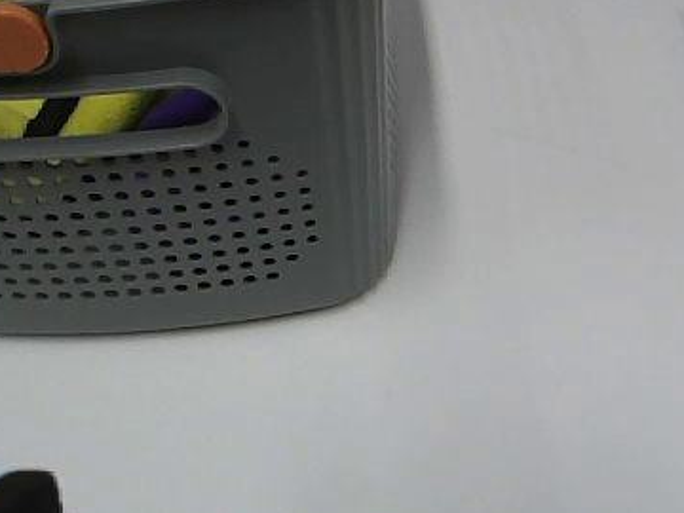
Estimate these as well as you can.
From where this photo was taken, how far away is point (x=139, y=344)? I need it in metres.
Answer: 0.442
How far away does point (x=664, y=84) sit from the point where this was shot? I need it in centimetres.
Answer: 53.0
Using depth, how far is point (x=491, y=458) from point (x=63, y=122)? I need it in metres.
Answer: 0.213
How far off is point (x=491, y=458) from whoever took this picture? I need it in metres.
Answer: 0.384
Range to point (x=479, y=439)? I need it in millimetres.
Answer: 390
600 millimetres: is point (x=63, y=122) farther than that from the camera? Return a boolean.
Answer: False
